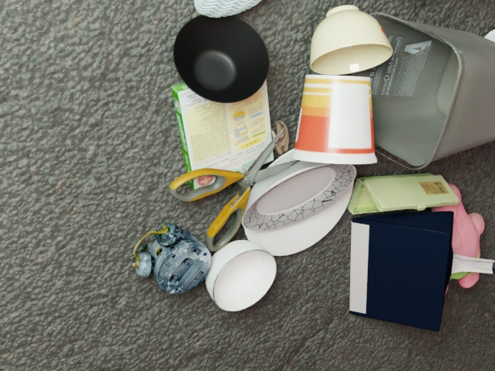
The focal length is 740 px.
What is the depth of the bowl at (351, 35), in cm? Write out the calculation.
Endpoints: (310, 49), (393, 49)
Physical size ≈ 11.8 cm
Size in the image = 393 - 310 = 83 px
Depth = focal length · physical size / size in the image = 740 · 11.8 / 83 = 105.2 cm
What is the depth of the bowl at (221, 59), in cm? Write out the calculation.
Endpoints: (173, 60), (269, 60)
Physical size ≈ 12.3 cm
Size in the image = 269 - 173 = 96 px
Depth = focal length · physical size / size in the image = 740 · 12.3 / 96 = 94.8 cm
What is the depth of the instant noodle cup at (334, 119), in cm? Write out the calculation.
Endpoints: (334, 75), (334, 164)
Physical size ≈ 12.9 cm
Size in the image = 164 - 75 = 89 px
Depth = focal length · physical size / size in the image = 740 · 12.9 / 89 = 107.3 cm
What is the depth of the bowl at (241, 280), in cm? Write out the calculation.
Endpoints: (240, 239), (240, 310)
Physical size ≈ 11.1 cm
Size in the image = 310 - 239 = 71 px
Depth = focal length · physical size / size in the image = 740 · 11.1 / 71 = 115.7 cm
